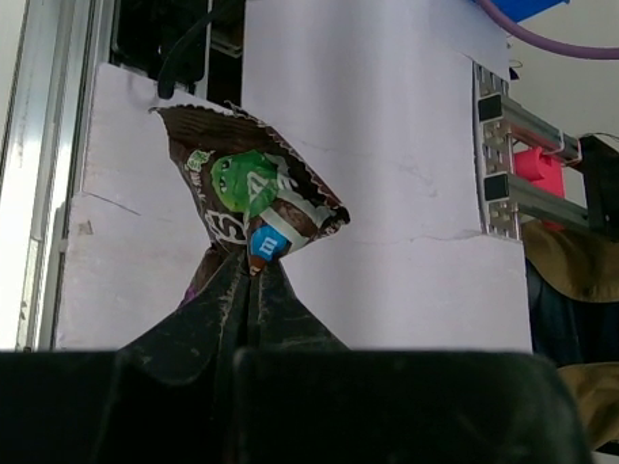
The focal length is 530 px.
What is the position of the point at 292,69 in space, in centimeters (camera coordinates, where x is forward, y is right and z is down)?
(47.0, -1.5, -14.5)

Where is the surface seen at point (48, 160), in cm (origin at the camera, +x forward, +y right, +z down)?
(30.6, -15.6, -4.2)

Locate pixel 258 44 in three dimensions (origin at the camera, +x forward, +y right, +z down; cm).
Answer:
(44.6, -4.3, -16.1)

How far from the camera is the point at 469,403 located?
0.032m

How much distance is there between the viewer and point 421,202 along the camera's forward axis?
22.93 inches

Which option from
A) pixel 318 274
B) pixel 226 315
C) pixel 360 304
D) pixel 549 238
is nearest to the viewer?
pixel 226 315

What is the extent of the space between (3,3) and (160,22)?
106 mm

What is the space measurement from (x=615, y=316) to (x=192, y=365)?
1111 mm

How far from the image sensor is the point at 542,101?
1.995 meters

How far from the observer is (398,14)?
60.0 cm

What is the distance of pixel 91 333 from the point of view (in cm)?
30.8

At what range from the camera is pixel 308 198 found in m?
0.127

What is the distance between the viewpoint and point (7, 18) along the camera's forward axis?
0.977ft

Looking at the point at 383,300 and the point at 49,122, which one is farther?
the point at 383,300

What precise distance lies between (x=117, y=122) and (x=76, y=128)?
27mm

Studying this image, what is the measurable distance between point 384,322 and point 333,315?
70mm

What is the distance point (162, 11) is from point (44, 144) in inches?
5.39

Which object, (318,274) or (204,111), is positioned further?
(318,274)

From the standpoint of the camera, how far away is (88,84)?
329mm

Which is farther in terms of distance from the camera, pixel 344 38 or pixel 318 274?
pixel 344 38

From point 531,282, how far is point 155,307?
2.762 feet

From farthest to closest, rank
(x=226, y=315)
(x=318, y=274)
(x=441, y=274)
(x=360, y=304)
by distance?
1. (x=441, y=274)
2. (x=360, y=304)
3. (x=318, y=274)
4. (x=226, y=315)

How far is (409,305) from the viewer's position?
53.8cm
